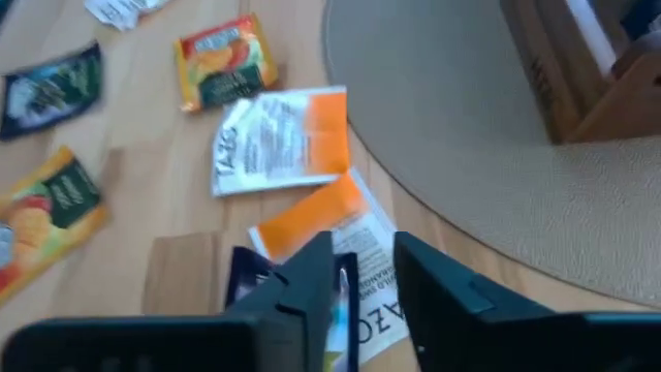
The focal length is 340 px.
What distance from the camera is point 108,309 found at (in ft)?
0.54

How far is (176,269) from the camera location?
16.9 cm

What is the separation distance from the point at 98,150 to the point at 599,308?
279mm

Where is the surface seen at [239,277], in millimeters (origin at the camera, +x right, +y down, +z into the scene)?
(-48, 44, 162)

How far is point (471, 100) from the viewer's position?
18.8 cm

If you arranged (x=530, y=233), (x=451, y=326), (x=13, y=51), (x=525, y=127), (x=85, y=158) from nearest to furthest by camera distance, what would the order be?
(x=451, y=326) < (x=530, y=233) < (x=525, y=127) < (x=85, y=158) < (x=13, y=51)

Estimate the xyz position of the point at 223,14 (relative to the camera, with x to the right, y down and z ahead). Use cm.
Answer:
(-8.4, -12.7, 24.4)

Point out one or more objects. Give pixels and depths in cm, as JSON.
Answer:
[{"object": "dark packet", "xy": [246, 278], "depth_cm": 16.1}]

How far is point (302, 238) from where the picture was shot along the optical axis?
0.546 feet

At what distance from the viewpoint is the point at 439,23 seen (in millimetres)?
215

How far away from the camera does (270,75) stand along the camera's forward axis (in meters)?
0.21

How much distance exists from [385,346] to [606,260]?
0.10 meters

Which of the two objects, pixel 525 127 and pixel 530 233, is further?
pixel 525 127

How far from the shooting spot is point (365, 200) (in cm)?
17.1

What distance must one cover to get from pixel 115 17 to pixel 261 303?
0.29 m

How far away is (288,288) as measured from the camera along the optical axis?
0.07 meters

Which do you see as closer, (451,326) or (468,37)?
(451,326)

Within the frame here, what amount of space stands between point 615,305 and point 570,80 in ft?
0.34
